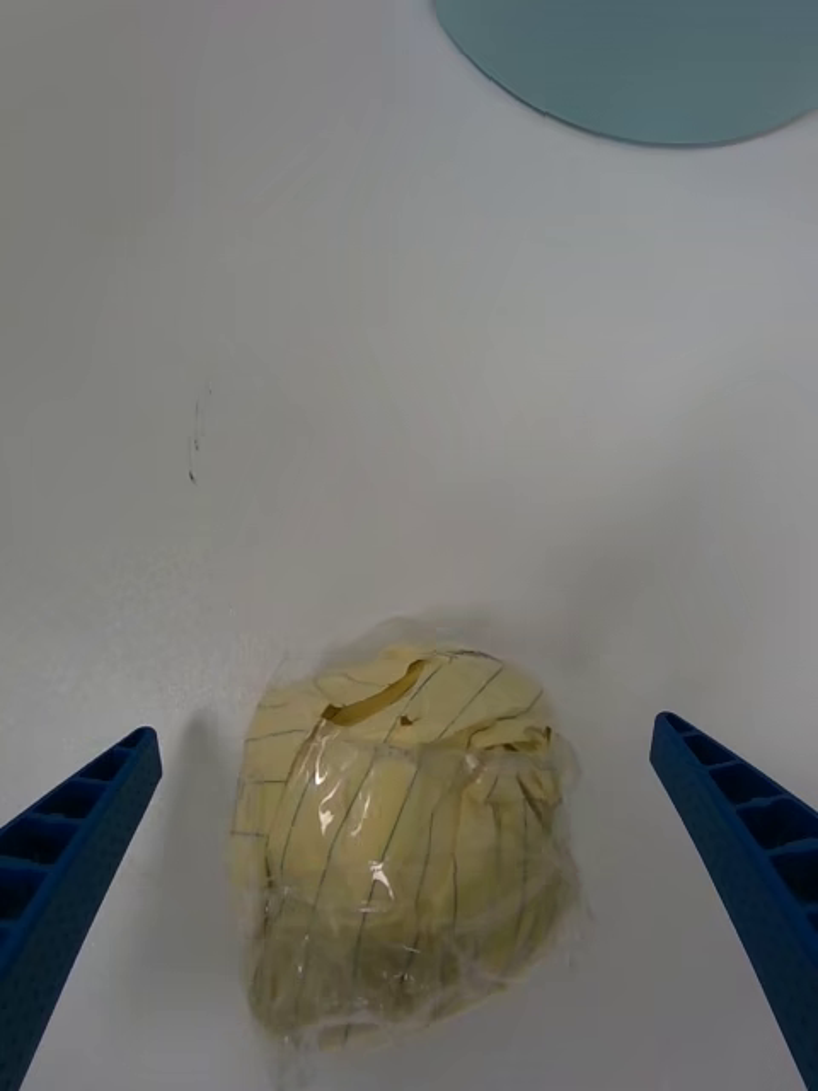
From this photo, how wide is the trash, in cm? Format: JSON -> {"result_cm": 5.4}
